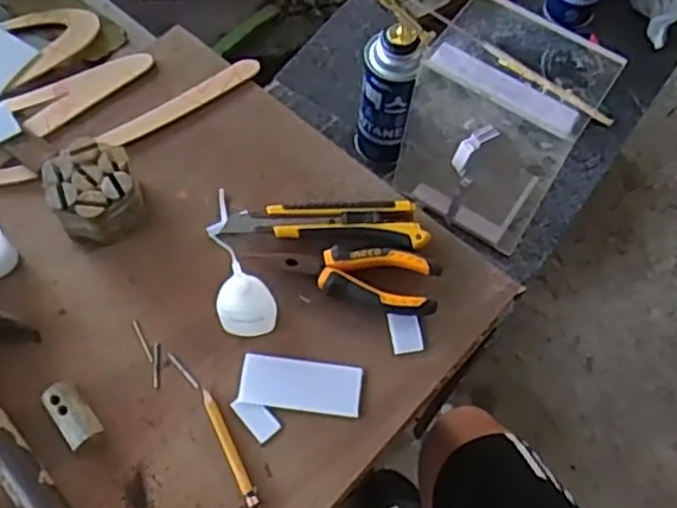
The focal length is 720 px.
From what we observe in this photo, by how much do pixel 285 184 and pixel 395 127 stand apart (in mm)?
209

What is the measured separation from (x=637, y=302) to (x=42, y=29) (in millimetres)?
1169

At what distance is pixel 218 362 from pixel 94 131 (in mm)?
250

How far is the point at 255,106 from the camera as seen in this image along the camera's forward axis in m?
0.656

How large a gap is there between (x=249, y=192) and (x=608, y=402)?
0.971 meters

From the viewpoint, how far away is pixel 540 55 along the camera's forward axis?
676mm

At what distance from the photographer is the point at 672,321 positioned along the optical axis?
139.3 cm

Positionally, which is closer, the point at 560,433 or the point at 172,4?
the point at 560,433

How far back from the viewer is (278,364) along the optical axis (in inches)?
22.04

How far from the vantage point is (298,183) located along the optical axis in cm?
63.2

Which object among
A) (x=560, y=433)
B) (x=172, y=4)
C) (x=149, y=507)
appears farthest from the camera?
(x=172, y=4)

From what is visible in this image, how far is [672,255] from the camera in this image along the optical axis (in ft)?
4.763

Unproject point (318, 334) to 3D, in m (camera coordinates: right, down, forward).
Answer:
(-0.016, 0.064, 0.574)

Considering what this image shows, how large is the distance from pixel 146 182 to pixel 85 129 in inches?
3.15

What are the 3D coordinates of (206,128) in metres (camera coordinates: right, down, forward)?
(-0.120, -0.114, 0.651)

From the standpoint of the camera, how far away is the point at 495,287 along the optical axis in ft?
1.943

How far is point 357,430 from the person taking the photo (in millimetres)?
544

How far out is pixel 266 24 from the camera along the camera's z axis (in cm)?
153.9

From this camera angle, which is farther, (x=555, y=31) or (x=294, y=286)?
(x=555, y=31)

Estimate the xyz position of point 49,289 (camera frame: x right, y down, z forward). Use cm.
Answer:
(-23.7, 2.9, 58.3)

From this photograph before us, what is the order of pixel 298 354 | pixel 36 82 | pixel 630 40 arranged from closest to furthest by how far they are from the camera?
1. pixel 298 354
2. pixel 36 82
3. pixel 630 40

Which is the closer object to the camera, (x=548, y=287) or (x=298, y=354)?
(x=298, y=354)

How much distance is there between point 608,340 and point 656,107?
1.705 feet
